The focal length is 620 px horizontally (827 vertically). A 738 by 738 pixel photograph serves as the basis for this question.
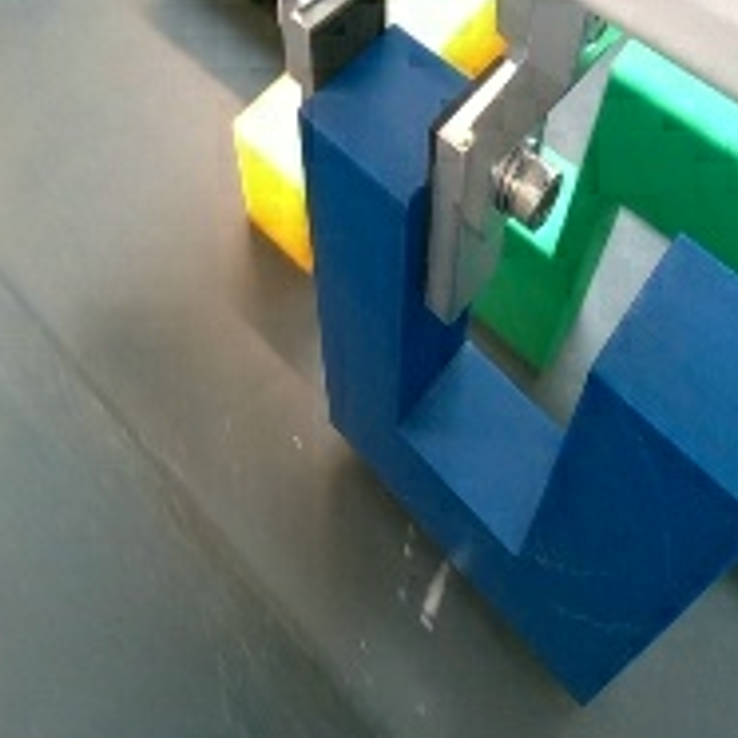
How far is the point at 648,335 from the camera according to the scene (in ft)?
0.342

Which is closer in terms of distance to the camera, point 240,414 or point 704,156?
point 704,156

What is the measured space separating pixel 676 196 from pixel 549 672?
11.1 cm

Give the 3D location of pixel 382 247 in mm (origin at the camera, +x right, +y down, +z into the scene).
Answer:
(3, -19, 130)

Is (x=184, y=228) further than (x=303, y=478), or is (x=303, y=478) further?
(x=184, y=228)

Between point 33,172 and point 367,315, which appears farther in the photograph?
point 33,172

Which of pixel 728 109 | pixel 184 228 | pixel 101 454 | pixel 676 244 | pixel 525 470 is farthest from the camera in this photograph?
pixel 184 228

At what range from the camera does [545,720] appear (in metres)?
0.185

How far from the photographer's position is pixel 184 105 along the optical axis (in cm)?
28.6

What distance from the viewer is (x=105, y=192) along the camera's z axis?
10.37 inches

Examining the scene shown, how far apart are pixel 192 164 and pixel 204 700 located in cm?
17.9

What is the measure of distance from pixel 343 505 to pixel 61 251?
0.142 m

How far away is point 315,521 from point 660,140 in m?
0.133

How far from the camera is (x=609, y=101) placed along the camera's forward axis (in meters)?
0.154

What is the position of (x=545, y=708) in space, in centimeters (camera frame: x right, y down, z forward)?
(5.3, 7.6, 18.6)

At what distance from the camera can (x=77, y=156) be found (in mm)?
272

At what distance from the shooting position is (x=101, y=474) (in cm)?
18.7

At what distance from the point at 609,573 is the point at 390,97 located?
8.7 cm

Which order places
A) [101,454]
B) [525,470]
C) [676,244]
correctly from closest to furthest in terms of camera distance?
[676,244]
[525,470]
[101,454]

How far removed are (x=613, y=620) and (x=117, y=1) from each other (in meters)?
0.316

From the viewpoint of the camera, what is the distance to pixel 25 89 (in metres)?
0.289

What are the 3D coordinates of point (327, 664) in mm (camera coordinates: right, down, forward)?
(-13, 68, 190)

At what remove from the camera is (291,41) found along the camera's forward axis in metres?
0.128
